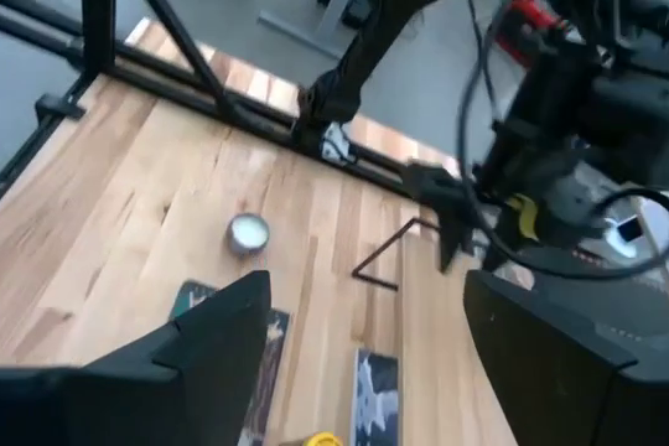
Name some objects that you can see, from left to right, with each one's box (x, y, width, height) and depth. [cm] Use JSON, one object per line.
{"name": "black metal bracket", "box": [35, 94, 50, 29], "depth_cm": 56.9}
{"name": "white tealight candle", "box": [232, 214, 37, 36], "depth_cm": 58.3}
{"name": "dark rectangular card", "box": [351, 349, 48, 97], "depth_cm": 54.1}

